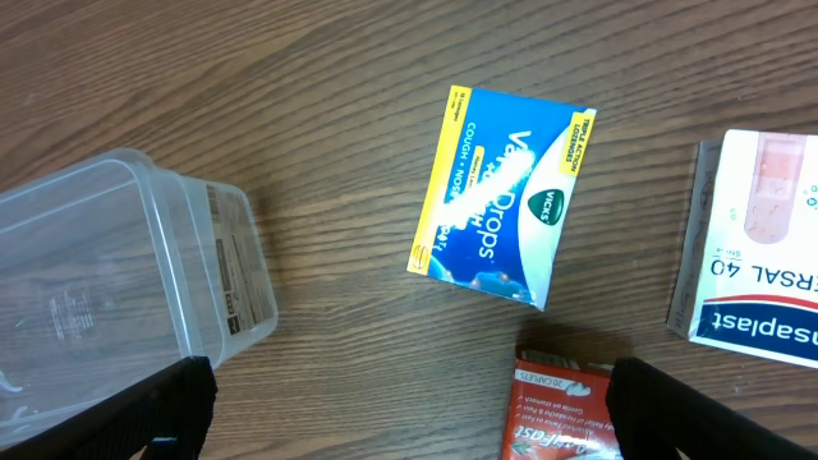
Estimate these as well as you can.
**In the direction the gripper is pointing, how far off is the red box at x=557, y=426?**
Close to 8.8 cm.

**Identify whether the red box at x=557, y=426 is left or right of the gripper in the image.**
For the red box at x=557, y=426, it's right.

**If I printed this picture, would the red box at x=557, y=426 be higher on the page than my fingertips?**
No.

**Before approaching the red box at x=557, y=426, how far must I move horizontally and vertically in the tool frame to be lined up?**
Shift 8.2 cm right and 12.0 cm down.

